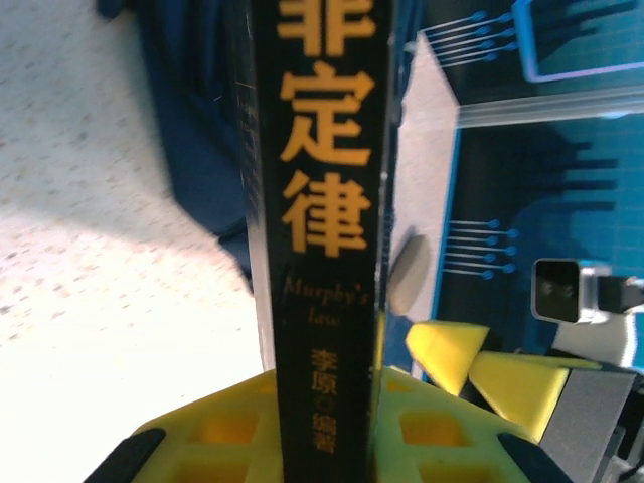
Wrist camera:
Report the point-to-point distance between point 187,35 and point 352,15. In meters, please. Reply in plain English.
The vector from point 187,35 to point 352,15 has a length of 0.257 metres.
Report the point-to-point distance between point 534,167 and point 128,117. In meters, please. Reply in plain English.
The vector from point 534,167 to point 128,117 has a length of 0.810 metres.
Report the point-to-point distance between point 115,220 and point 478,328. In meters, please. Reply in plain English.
The vector from point 115,220 to point 478,328 has a length of 0.264 metres.
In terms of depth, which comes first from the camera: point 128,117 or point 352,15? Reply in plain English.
Between point 352,15 and point 128,117, the nearer to the camera turns out to be point 352,15.
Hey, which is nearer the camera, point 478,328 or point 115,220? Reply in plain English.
Out of point 478,328 and point 115,220, closest to the camera is point 115,220.
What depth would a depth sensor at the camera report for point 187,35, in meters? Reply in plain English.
The camera sees point 187,35 at a depth of 0.252 metres.
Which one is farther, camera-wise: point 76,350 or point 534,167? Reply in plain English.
Out of point 76,350 and point 534,167, the one further from the camera is point 534,167.
